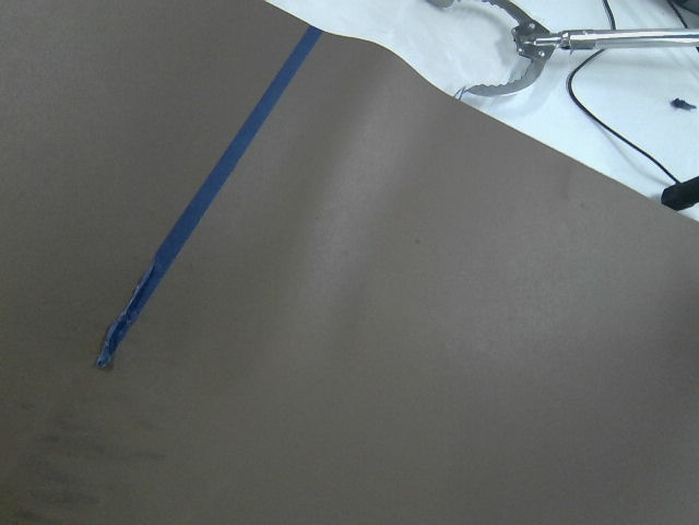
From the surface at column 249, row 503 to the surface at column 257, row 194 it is 15.7 centimeters.
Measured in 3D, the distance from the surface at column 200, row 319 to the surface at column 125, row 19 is 18.7 centimeters.
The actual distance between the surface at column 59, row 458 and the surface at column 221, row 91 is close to 20.8 centimeters.
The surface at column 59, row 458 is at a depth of 22.3 centimeters.
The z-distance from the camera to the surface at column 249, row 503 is 23.4 centimeters.
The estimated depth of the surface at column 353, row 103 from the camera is 31.5 centimeters.
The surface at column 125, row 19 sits 29.9 centimeters from the camera.
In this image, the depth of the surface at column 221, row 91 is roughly 29.7 centimeters.
